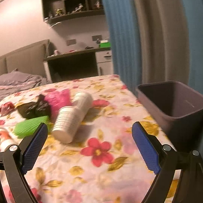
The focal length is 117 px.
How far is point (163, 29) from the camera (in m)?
0.358
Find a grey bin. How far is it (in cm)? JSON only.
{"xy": [174, 106], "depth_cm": 43.0}
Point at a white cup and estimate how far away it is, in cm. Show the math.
Pixel: (69, 121)
Endpoints: (56, 118), (77, 129)
Size in pixels = √((77 − 56)² + (129 − 118)²) = 24 px
Actual size ≈ 5.8 cm
Depth = focal length × actual size ÷ size in pixels = 117 × 5.8 ÷ 24 = 28.3 cm
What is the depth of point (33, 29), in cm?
175.1
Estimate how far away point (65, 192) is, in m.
0.145
